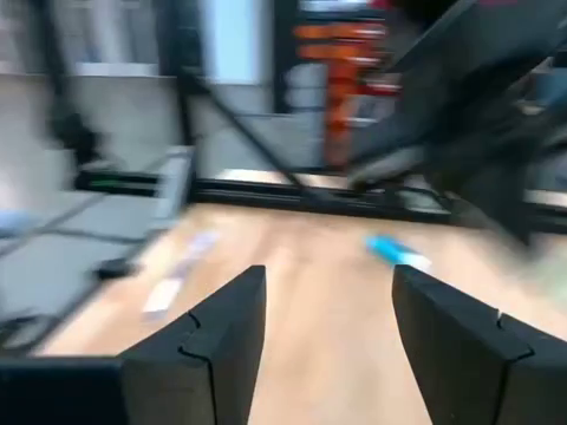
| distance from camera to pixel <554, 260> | 52.7 cm |
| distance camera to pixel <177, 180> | 66.9 cm |
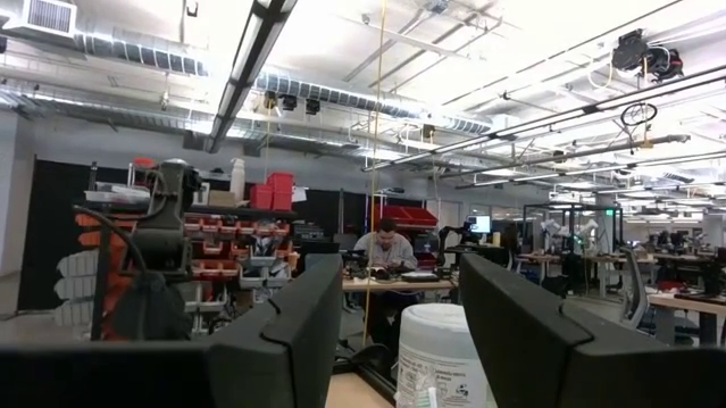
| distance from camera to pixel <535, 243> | 526.0 cm |
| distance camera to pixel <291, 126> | 472.4 cm |
